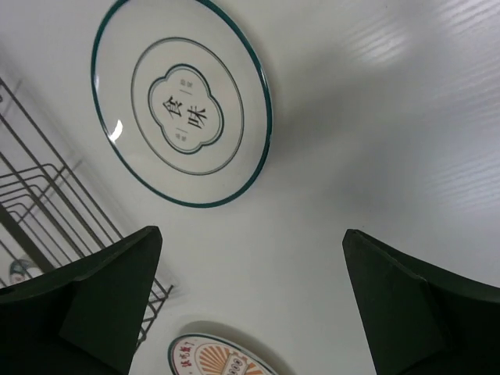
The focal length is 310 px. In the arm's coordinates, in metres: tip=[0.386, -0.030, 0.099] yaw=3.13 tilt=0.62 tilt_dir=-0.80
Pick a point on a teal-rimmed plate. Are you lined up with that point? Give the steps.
Teal-rimmed plate: pixel (181, 90)
Going straight down, the gripper lands at: (315, 164)
Gap right in the image ≈ -0.122 m
Gap up in the image ≈ 0.051 m
Image right, in the arm's axes = (cos(yaw), sin(yaw)) = (cos(3.13), sin(3.13)) = (-1.000, 0.012)
Image up, in the arm's axes = (-sin(yaw), cos(yaw)) = (-0.012, -1.000)
Move = gap right × image right + gap up × image up = -0.122 × (-1.000, 0.012) + 0.051 × (-0.012, -1.000) = (0.121, -0.052) m
Target = tip + move = (0.386, -0.030) + (0.121, -0.052) = (0.507, -0.082) m
Length of the move = √(0.121² + (-0.052)²) = 0.132 m
Lined up (within 0.02 m)? 0.132 ≥ 0.02, so no
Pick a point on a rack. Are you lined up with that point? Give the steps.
Rack: pixel (56, 223)
Going straight down, the gripper lands at: (315, 164)
Gap right in the image ≈ -0.377 m
Gap up in the image ≈ -0.148 m
Image right, in the arm's axes = (cos(yaw), sin(yaw)) = (cos(3.13), sin(3.13)) = (-1.000, 0.012)
Image up, in the arm's axes = (-sin(yaw), cos(yaw)) = (-0.012, -1.000)
Move = gap right × image right + gap up × image up = -0.377 × (-1.000, 0.012) + (-0.148) × (-0.012, -1.000) = (0.379, 0.143) m
Target = tip + move = (0.386, -0.030) + (0.379, 0.143) = (0.765, 0.113) m
Length of the move = √(0.379² + 0.143²) = 0.405 m
Lined up (within 0.02 m)? 0.405 ≥ 0.02, so no
